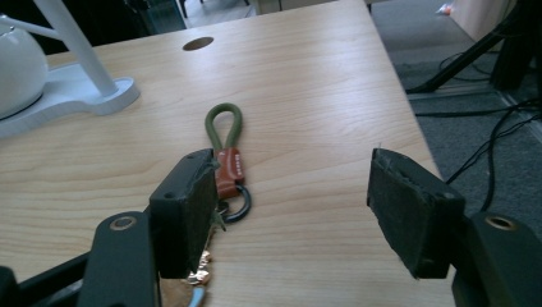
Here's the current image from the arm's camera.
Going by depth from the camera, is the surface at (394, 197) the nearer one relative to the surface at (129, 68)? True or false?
True

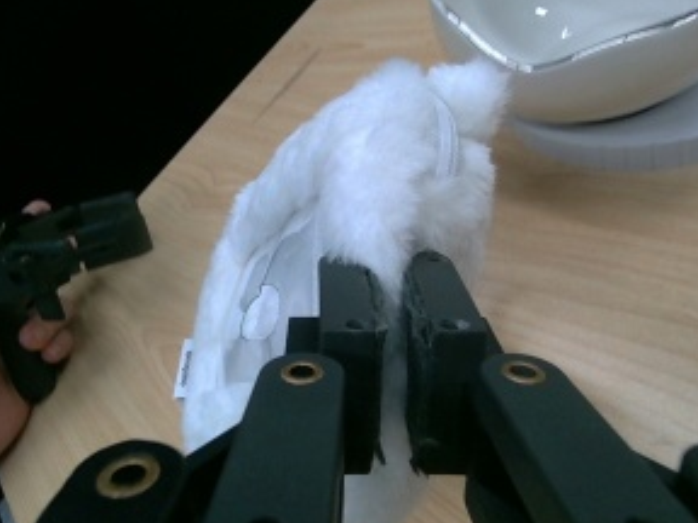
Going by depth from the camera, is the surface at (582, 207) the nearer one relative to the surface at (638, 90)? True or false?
False

